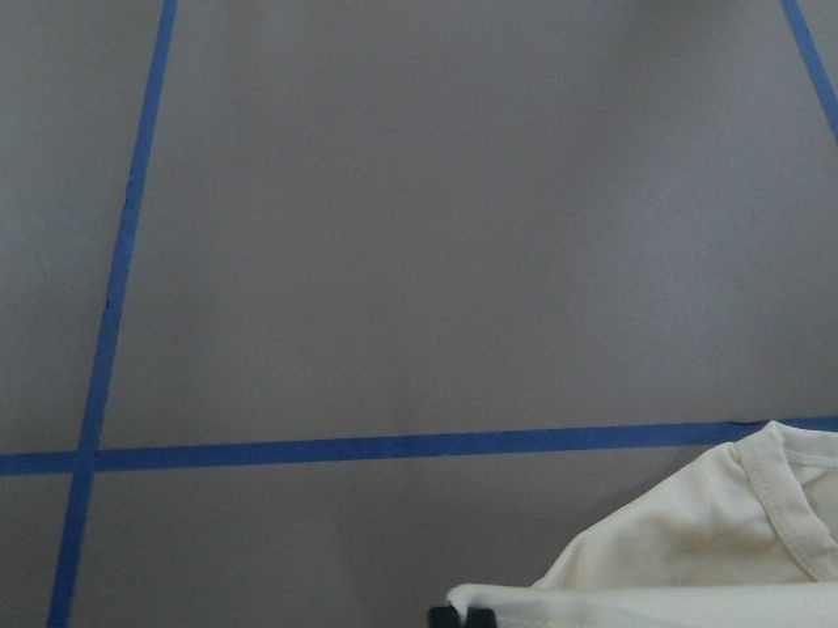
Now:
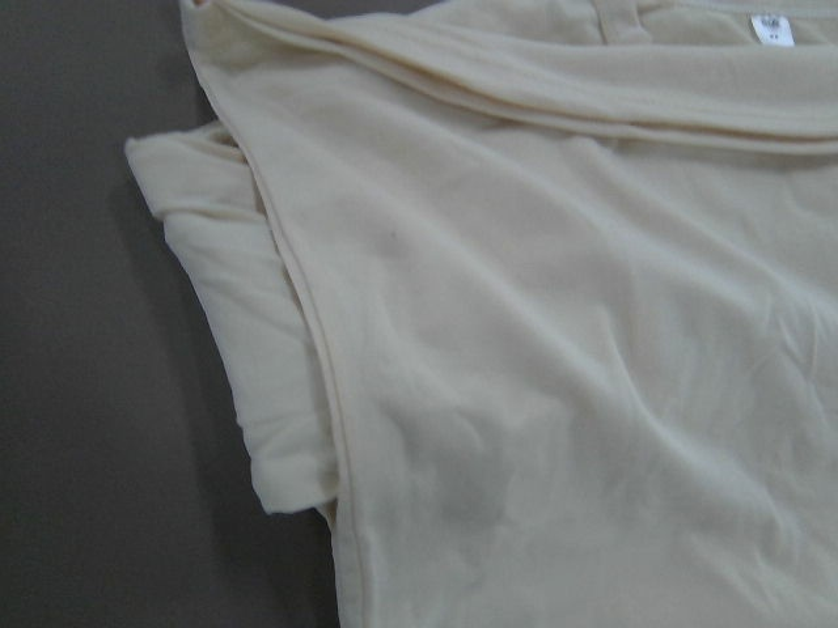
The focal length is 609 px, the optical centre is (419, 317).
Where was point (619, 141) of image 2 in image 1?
out of view
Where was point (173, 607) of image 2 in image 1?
out of view
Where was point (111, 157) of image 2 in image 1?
out of view
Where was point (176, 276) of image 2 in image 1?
out of view
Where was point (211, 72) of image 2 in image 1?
out of view
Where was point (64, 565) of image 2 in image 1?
out of view
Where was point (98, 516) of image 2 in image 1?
out of view
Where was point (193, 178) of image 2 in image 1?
out of view
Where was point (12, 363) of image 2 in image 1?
out of view
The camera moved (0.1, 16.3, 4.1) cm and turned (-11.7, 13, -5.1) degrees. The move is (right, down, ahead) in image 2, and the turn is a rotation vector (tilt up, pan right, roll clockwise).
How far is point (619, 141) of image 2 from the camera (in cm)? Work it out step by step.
Match in image 1: out of view, so can't triangulate
Estimated depth ~ 23.7 cm
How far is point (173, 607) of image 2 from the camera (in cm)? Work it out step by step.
Match in image 1: out of view, so can't triangulate
Estimated depth ~ 18.2 cm
